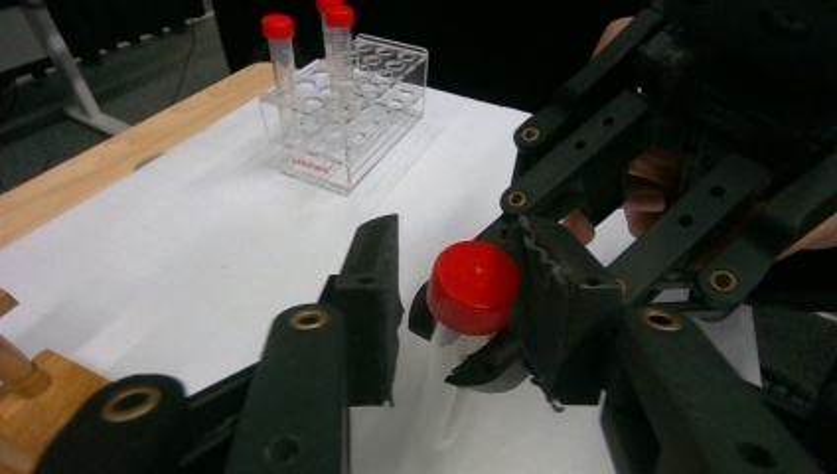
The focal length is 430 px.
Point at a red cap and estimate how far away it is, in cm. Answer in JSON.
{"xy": [474, 281], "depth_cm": 9.8}
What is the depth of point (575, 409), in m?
0.243
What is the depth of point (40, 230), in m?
0.322
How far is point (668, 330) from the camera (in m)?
0.066
